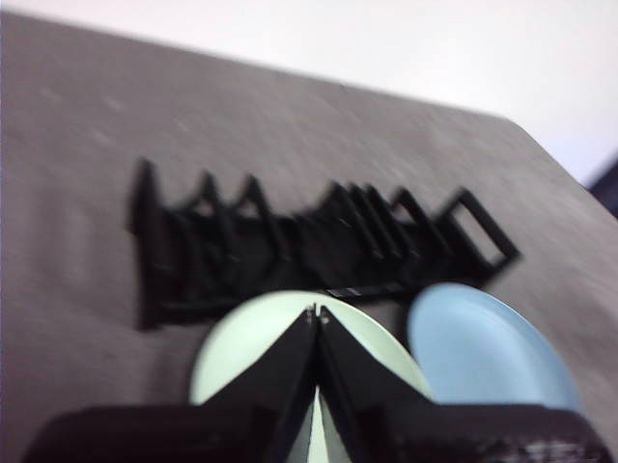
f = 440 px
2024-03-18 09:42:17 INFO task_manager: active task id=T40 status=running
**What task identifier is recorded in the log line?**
The task identifier recorded in the log line is T40.

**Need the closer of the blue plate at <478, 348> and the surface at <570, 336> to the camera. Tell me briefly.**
Closer: the blue plate at <478, 348>

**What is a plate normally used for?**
A plate is normally used for serving or holding food.

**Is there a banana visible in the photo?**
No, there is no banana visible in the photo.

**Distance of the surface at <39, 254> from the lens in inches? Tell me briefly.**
It's 14.0 inches away.

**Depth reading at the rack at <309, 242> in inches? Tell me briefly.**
I'd estimate 18.4 inches.

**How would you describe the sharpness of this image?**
Blurry and soft

